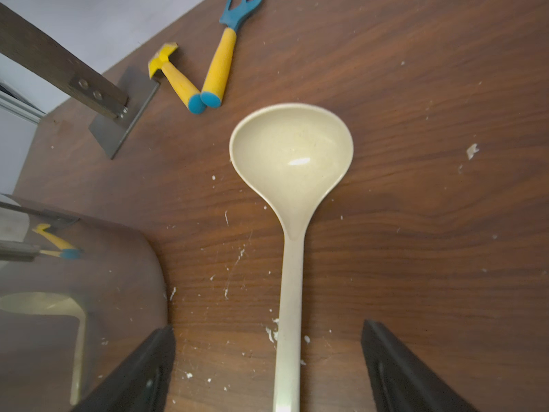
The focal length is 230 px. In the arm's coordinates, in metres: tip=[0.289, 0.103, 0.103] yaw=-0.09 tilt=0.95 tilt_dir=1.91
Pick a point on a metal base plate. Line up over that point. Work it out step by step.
Metal base plate: at (111, 130)
Going straight down, the gripper lands at: (319, 324)
Gap right in the picture ≈ -0.346 m
Gap up in the picture ≈ 0.279 m
Picture right, in the arm's axes = (cos(yaw), sin(yaw)) = (cos(-0.09), sin(-0.09)) = (0.996, -0.090)
Picture up, in the arm's axes = (-sin(yaw), cos(yaw)) = (0.090, 0.996)
Move = gap right * picture right + gap up * picture up = -0.346 * (0.996, -0.090) + 0.279 * (0.090, 0.996) = (-0.320, 0.309) m
New position = tip + move = (0.289, 0.103) + (-0.320, 0.309) = (-0.031, 0.412) m
Length of the move = sqrt((-0.320)^2 + 0.309^2) = 0.445 m
Lined up to begin with (within 0.02 m)? 0.445 >= 0.02, so no
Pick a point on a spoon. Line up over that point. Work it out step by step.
Spoon: at (292, 142)
Going straight down, the gripper lands at: (319, 324)
Gap right in the picture ≈ 0.000 m
Gap up in the picture ≈ 0.123 m
Picture right, in the arm's axes = (cos(yaw), sin(yaw)) = (cos(-0.09), sin(-0.09)) = (0.996, -0.090)
Picture up, in the arm's axes = (-sin(yaw), cos(yaw)) = (0.090, 0.996)
Move = gap right * picture right + gap up * picture up = 0.000 * (0.996, -0.090) + 0.123 * (0.090, 0.996) = (0.011, 0.123) m
New position = tip + move = (0.289, 0.103) + (0.011, 0.123) = (0.300, 0.226) m
Length of the move = sqrt(0.011^2 + 0.123^2) = 0.123 m
Lined up to begin with (within 0.02 m)? 0.123 >= 0.02, so no
